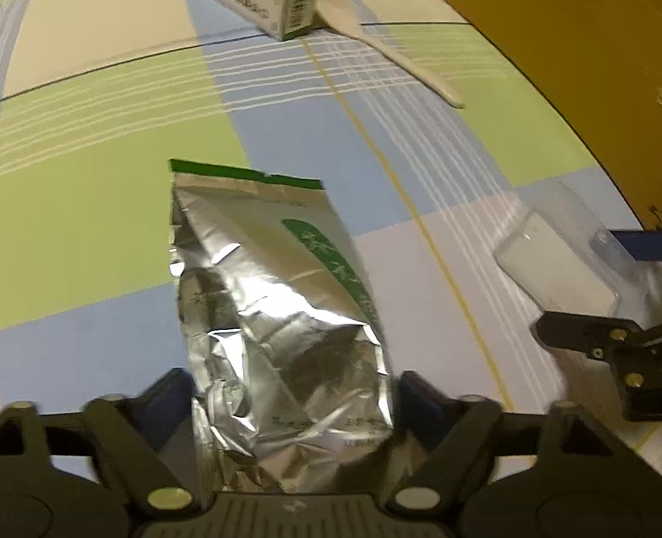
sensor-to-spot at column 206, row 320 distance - 12.7 cm
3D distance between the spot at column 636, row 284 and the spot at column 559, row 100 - 15.2 cm
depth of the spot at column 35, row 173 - 18.5 cm
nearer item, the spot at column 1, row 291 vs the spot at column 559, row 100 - The spot at column 1, row 291
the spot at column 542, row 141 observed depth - 26.7 cm
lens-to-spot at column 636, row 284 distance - 23.0 cm
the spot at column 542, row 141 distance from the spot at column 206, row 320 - 26.0 cm
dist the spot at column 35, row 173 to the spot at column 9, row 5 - 24.4 cm
